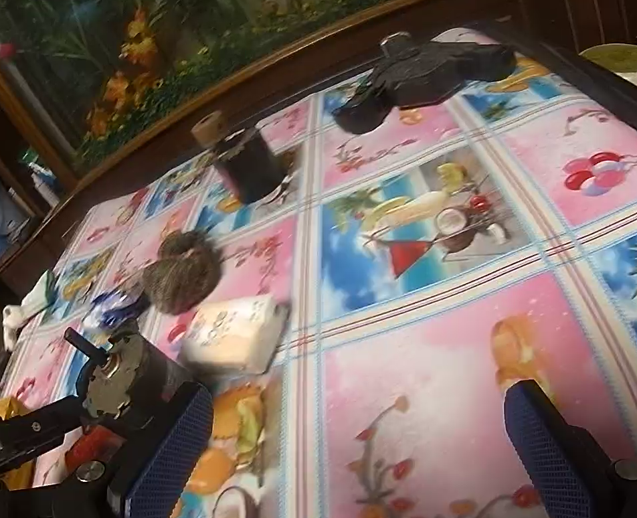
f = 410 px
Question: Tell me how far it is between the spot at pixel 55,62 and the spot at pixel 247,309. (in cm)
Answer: roughly 150.0 cm

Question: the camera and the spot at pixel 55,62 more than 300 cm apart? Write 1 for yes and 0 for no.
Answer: 0

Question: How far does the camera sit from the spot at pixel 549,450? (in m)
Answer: roughly 0.075 m

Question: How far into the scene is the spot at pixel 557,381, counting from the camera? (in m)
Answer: roughly 0.143 m

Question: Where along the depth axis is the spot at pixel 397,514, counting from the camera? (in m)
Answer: roughly 0.139 m

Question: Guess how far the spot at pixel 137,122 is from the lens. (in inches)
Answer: roughly 50.7 in

